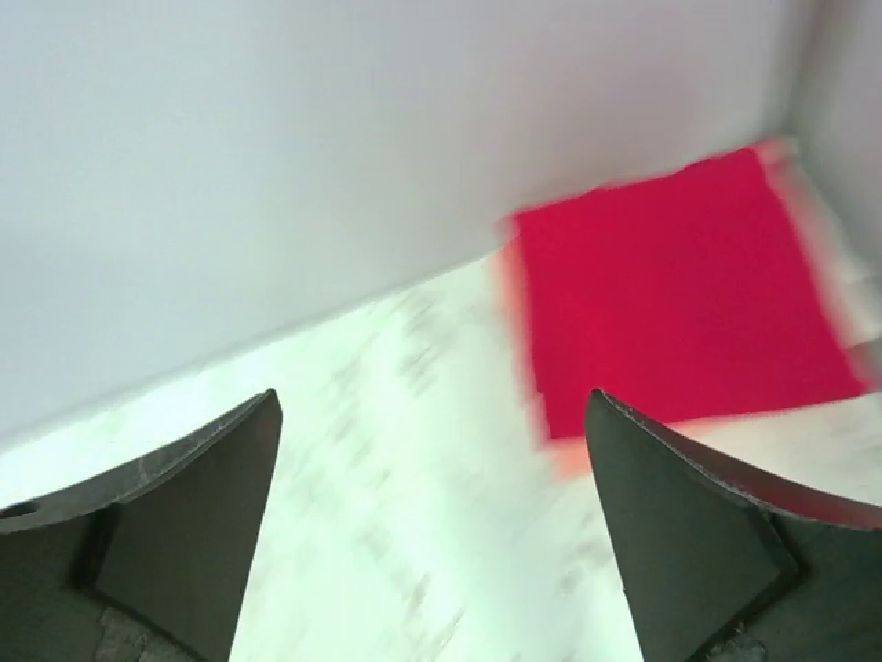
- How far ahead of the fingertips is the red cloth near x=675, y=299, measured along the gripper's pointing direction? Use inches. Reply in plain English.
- The forward distance from the fingertips along the approach axis to the red cloth near x=675, y=299 is 8.9 in.
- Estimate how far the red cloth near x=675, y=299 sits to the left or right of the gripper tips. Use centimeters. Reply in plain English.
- To line the gripper up with the red cloth near x=675, y=299, it needs to move 20.0 cm right.
